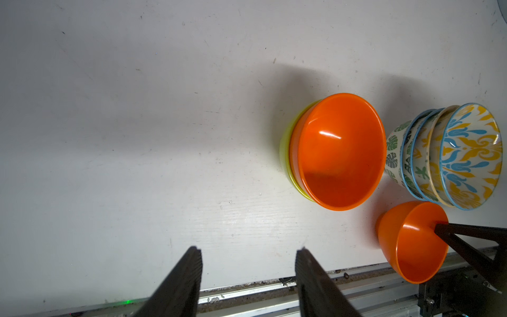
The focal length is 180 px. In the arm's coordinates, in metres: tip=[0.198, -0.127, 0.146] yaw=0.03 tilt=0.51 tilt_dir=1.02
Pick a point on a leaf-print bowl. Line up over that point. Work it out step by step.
Leaf-print bowl: pixel (419, 171)
Spot straight below the gripper: (218, 192)
Error right in the image ≈ 0.244 m
Error up in the image ≈ 0.026 m
Image right, in the arm's axes = (cos(yaw), sin(yaw)) = (cos(0.03), sin(0.03)) = (1.000, 0.030)
Image up, in the arm's axes = (-sin(yaw), cos(yaw)) = (-0.030, 1.000)
Move = error right × image right + error up × image up = 0.244 × (1.000, 0.030) + 0.026 × (-0.030, 1.000) = (0.243, 0.033) m
New position = tip + move = (0.198, -0.127) + (0.243, 0.033) = (0.441, -0.094) m
Distance to move = √(0.243² + 0.033²) = 0.245 m
Already lined up (within 0.02 m)? 0.245 ≥ 0.02, so no
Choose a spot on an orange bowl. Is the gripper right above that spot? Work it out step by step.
Orange bowl: pixel (337, 147)
Spot straight below the gripper: (218, 192)
Error right in the image ≈ 0.146 m
Error up in the image ≈ 0.055 m
Image right, in the arm's axes = (cos(yaw), sin(yaw)) = (cos(0.03), sin(0.03)) = (1.000, 0.030)
Image up, in the arm's axes = (-sin(yaw), cos(yaw)) = (-0.030, 1.000)
Move = error right × image right + error up × image up = 0.146 × (1.000, 0.030) + 0.055 × (-0.030, 1.000) = (0.144, 0.059) m
New position = tip + move = (0.198, -0.127) + (0.144, 0.059) = (0.342, -0.068) m
Distance to move = √(0.144² + 0.059²) = 0.156 m
Lined up (within 0.02 m)? 0.156 ≥ 0.02, so no
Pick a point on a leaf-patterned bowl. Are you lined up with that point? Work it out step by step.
Leaf-patterned bowl: pixel (418, 121)
Spot straight below the gripper: (218, 192)
Error right in the image ≈ 0.260 m
Error up in the image ≈ 0.086 m
Image right, in the arm's axes = (cos(yaw), sin(yaw)) = (cos(0.03), sin(0.03)) = (1.000, 0.030)
Image up, in the arm's axes = (-sin(yaw), cos(yaw)) = (-0.030, 1.000)
Move = error right × image right + error up × image up = 0.260 × (1.000, 0.030) + 0.086 × (-0.030, 1.000) = (0.257, 0.094) m
New position = tip + move = (0.198, -0.127) + (0.257, 0.094) = (0.455, -0.033) m
Distance to move = √(0.257² + 0.094²) = 0.274 m
Lined up (within 0.02 m)? 0.274 ≥ 0.02, so no
